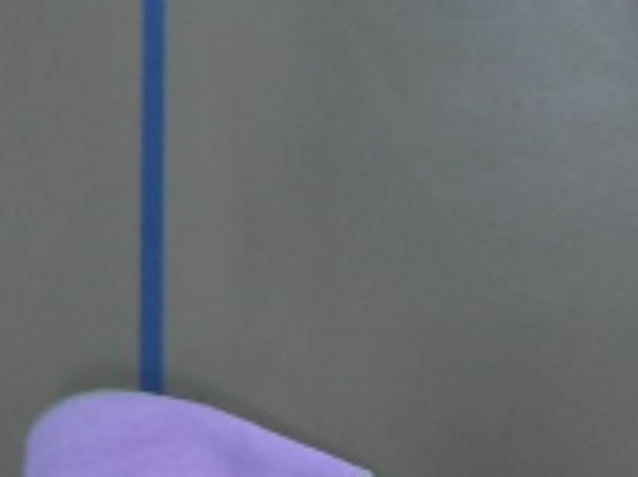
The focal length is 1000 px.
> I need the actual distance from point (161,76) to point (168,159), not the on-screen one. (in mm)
38
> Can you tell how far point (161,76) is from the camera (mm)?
450
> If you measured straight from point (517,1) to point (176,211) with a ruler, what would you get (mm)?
168
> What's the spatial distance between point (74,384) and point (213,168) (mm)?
105
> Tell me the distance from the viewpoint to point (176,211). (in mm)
432
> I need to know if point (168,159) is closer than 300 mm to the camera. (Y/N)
N
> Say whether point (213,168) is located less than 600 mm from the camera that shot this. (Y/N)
Y
